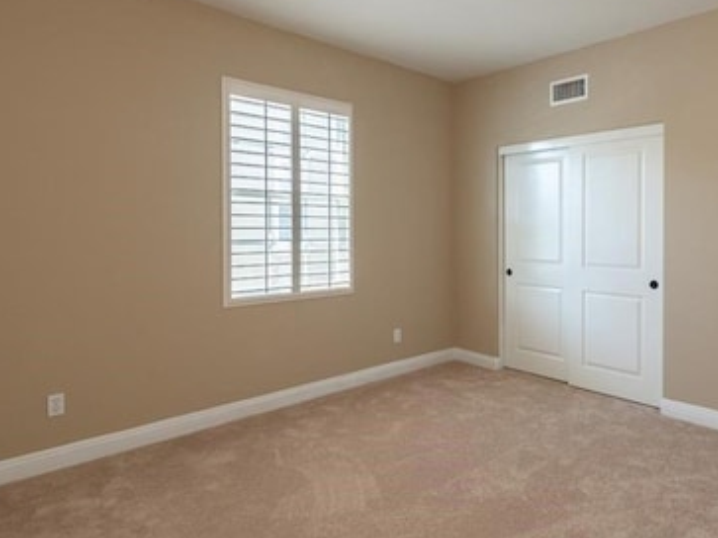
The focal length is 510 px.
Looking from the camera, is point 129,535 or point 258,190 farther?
point 258,190

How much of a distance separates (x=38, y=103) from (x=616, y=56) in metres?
3.99

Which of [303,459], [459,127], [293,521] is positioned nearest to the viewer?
[293,521]

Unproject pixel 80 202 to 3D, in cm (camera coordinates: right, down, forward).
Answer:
(-163, -42, 342)

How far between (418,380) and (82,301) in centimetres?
271

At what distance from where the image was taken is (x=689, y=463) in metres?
2.84

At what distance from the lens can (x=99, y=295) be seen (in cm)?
353

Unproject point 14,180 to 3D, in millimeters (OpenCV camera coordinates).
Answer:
(-1867, -513, 3233)

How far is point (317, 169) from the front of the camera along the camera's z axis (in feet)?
14.4

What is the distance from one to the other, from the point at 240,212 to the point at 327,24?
159 cm

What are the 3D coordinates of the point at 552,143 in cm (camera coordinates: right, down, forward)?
(178, -115, 433)

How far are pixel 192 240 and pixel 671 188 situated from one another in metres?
3.51

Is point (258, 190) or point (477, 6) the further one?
point (258, 190)

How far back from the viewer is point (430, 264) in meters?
5.25

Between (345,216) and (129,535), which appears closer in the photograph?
(129,535)

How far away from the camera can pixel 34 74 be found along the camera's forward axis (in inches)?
127

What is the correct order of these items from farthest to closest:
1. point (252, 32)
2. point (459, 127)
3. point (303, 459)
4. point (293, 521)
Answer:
point (459, 127), point (252, 32), point (303, 459), point (293, 521)

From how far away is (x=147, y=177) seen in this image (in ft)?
11.9

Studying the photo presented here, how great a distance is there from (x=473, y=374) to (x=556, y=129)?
2.45 meters

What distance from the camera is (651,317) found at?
12.1 feet

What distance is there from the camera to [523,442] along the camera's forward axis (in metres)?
3.33

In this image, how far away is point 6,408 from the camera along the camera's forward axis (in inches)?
130

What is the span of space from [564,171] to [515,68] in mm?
1170
